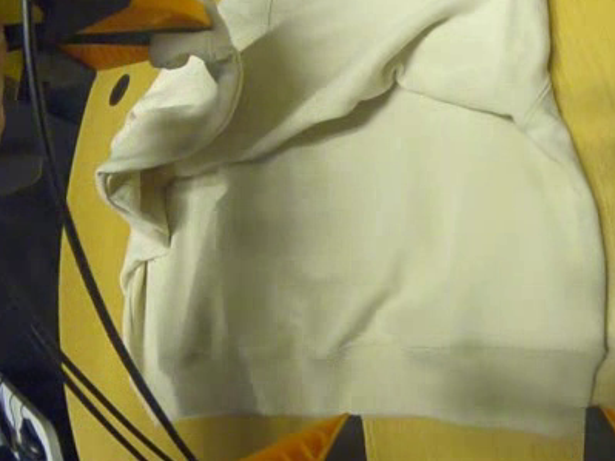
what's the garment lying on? It's lying on a yellow, wood-like tabletop.
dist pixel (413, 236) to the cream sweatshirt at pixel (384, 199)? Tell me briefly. Around 3.9 cm.
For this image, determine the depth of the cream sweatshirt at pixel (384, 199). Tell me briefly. Maybe 32.6 cm.
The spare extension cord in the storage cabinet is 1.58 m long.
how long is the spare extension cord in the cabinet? The spare extension cord is 1.58 m long.
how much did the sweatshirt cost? Can't tell from a photo.
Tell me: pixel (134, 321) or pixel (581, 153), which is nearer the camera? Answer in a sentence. Pixel (581, 153) is in front.
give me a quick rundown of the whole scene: A cream sweatshirt is spread on a yellow table, with its upper part folded and bunched up. Orange and black gripper parts show at the top left and along the bottom edge. Black cables run down the left side, and there's a dark area beyond the table edge.
